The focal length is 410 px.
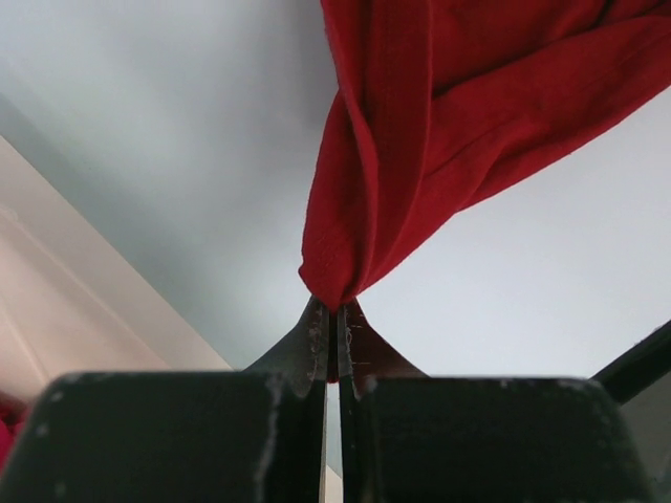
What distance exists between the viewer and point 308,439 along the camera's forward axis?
5.4cm

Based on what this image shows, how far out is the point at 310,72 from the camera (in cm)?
21.1

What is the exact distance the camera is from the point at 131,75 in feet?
0.672

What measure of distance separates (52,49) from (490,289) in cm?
27.4

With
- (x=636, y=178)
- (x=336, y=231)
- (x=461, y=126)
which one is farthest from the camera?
(x=636, y=178)

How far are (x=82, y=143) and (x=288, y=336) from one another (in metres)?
0.182

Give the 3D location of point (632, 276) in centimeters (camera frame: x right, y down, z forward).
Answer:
(19.7, 1.4, 27.2)

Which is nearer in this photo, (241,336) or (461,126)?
(461,126)

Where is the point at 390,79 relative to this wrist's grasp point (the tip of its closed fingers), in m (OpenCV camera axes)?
(0.022, -0.087, 0.011)

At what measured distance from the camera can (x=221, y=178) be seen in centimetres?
22.4

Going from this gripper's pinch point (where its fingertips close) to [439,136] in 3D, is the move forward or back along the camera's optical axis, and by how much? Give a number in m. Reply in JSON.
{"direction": "forward", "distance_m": 0.029}

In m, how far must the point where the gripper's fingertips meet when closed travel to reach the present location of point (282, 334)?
0.117

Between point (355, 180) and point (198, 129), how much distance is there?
0.361ft

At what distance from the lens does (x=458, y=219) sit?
245 mm

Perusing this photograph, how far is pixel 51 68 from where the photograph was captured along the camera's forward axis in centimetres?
20.0

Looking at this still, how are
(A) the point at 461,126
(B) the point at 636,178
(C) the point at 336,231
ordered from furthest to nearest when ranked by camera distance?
(B) the point at 636,178 > (A) the point at 461,126 > (C) the point at 336,231

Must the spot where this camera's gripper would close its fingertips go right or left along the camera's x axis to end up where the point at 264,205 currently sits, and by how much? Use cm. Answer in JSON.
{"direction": "left", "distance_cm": 4.0}

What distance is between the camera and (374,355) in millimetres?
89

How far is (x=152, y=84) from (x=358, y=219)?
0.141 meters

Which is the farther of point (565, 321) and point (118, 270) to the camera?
point (565, 321)

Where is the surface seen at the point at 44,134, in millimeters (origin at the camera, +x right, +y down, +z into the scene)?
(-152, -62, 208)

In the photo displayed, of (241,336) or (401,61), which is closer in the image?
(401,61)

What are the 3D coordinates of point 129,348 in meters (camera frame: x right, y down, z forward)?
(-0.112, 0.050, 0.218)

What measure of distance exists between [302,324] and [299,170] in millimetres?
133

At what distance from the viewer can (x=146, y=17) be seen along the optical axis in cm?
19.8

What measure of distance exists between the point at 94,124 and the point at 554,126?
0.750ft

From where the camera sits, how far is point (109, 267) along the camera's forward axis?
7.19 inches
